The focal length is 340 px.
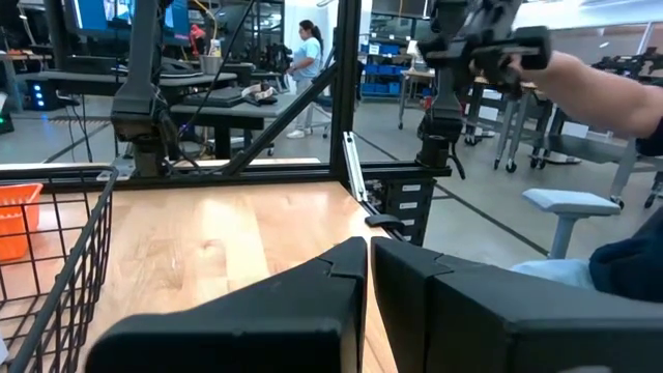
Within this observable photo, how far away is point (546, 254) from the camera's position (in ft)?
7.290

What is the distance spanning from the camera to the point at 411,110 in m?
5.555

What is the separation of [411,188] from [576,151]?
11.619ft

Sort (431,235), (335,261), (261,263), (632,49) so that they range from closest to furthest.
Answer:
1. (335,261)
2. (261,263)
3. (431,235)
4. (632,49)

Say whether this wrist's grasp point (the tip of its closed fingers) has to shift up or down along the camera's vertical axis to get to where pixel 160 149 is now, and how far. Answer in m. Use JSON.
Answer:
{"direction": "up", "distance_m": 0.093}

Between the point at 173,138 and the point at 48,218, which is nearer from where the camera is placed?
the point at 48,218

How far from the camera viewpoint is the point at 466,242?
228.8 centimetres

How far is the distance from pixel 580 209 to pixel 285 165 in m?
0.748

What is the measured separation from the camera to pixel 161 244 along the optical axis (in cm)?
43.7

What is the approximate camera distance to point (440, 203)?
291.4 cm

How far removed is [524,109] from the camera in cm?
372.6

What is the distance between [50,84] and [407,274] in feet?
4.828

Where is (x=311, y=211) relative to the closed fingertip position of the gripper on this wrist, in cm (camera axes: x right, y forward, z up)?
(-4.9, 45.4, -1.8)

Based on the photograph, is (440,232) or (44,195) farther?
(440,232)

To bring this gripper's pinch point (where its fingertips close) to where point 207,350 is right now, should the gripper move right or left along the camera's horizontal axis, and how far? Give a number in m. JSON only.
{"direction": "left", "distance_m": 0.024}

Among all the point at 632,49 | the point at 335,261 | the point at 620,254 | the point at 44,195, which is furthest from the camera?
the point at 632,49

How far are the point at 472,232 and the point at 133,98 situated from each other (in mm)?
2366

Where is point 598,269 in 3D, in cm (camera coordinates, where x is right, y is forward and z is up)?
(51.3, 64.4, -15.5)

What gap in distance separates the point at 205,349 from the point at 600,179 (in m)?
4.954

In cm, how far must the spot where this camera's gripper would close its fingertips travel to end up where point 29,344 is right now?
13.9

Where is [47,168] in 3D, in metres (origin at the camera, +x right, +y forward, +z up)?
(-0.515, 0.593, 0.039)

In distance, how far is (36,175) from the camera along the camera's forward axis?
588 mm

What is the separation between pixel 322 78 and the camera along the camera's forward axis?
63.6cm

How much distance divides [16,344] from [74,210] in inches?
10.92

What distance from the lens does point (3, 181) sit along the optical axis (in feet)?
1.854

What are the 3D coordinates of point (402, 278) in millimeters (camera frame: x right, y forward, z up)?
(15, 73, -19)

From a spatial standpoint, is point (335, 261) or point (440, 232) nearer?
point (335, 261)
